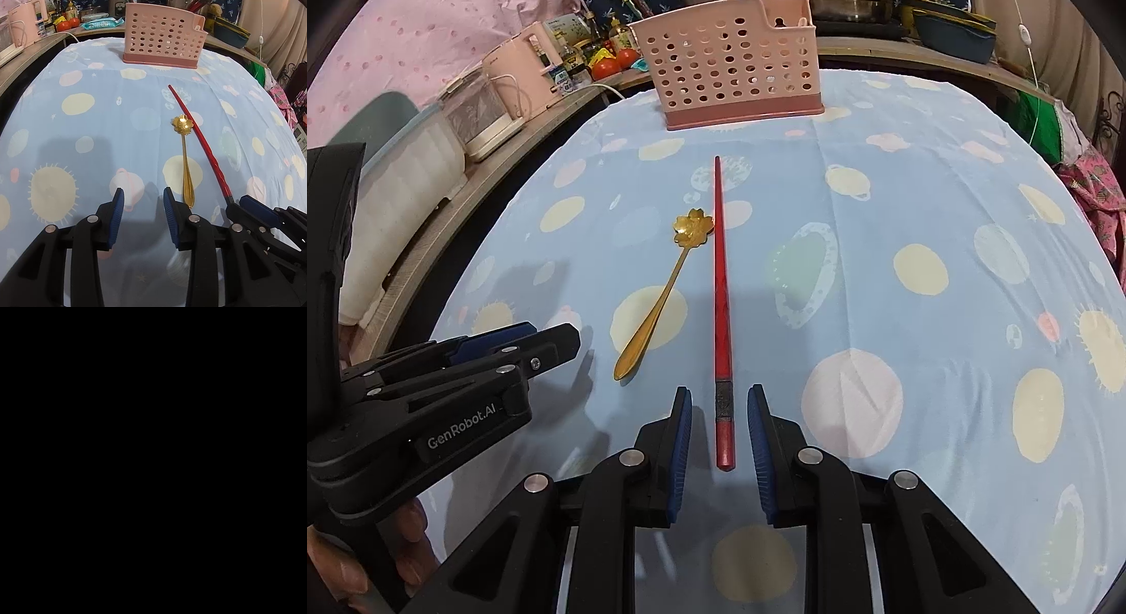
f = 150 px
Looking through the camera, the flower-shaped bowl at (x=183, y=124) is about 186 millimetres away.
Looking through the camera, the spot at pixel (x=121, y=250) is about 110 millimetres away.
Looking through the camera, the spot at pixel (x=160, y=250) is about 115 millimetres away.
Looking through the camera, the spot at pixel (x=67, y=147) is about 154 millimetres away.
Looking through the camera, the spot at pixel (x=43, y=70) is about 242 millimetres away.
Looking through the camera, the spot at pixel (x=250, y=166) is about 180 millimetres away.
